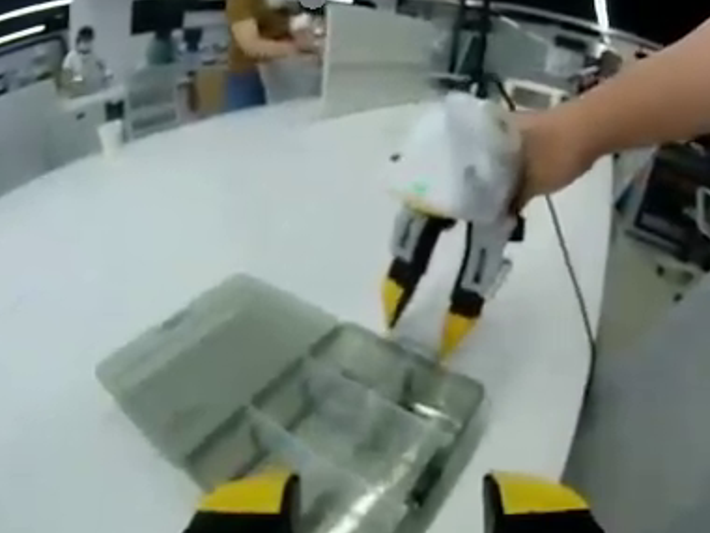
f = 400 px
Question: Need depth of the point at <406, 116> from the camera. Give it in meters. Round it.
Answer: That's 1.30 m.

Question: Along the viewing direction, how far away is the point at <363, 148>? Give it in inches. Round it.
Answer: That's 35 in.

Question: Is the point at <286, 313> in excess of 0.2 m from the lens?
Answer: yes

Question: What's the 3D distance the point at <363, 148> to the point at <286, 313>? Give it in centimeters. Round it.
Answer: My estimate is 65 cm.

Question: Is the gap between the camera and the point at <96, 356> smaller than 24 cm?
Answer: no

